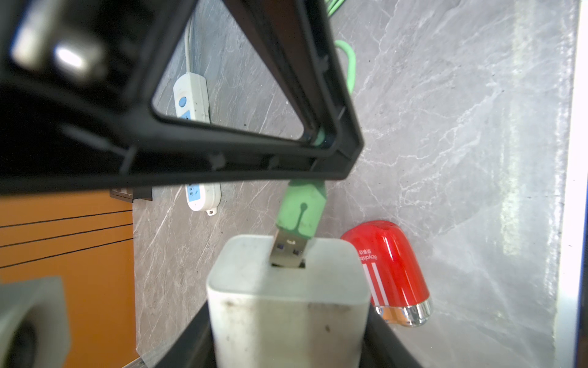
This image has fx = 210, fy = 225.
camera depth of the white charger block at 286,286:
6.6 cm
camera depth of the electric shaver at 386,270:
14.6 cm
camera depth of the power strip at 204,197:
28.7 cm
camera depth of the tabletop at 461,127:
14.5 cm
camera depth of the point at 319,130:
6.8 cm
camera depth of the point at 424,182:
15.8 cm
